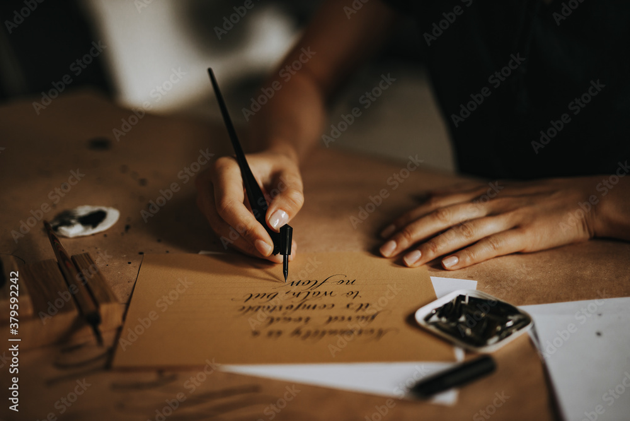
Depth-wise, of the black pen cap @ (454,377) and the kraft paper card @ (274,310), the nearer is the black pen cap.
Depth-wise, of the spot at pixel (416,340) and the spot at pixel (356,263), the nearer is the spot at pixel (416,340).
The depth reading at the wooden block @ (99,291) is 0.356 m.
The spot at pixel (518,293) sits 0.388 m from the camera.
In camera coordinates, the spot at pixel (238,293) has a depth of 0.389 m.
